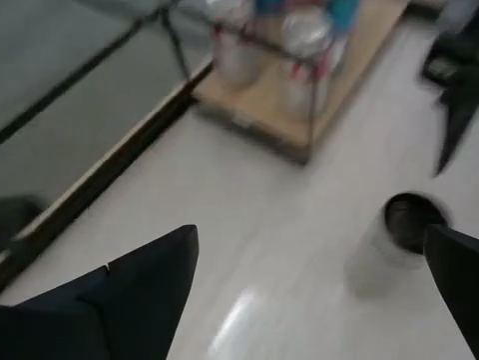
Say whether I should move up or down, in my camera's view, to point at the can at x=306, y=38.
Up.
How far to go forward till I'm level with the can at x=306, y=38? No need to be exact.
28 cm.
